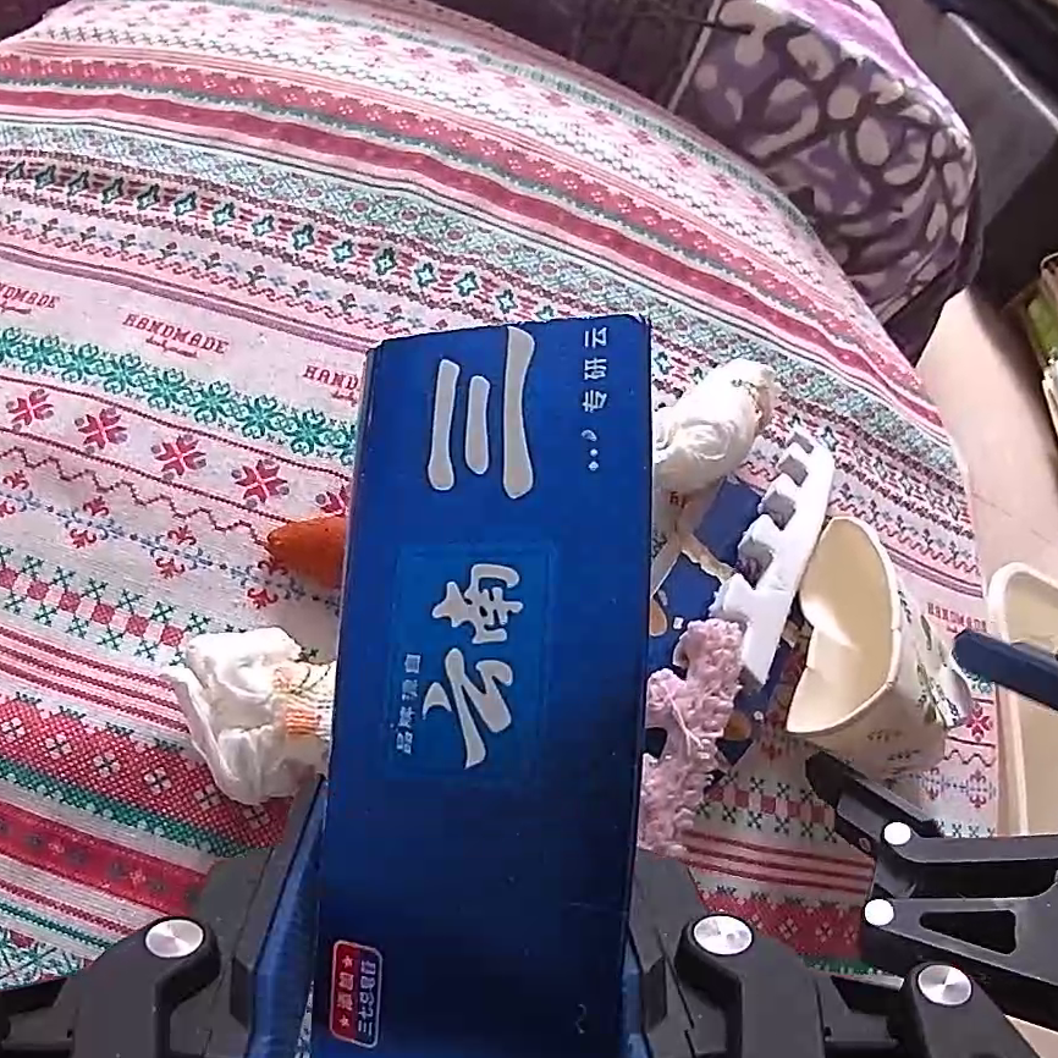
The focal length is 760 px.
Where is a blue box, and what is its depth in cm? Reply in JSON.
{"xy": [479, 825], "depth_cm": 9.0}
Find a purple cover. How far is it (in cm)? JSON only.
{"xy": [784, 25], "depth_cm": 39.5}
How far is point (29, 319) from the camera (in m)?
0.23
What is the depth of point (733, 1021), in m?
0.07
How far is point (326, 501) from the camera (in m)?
0.23
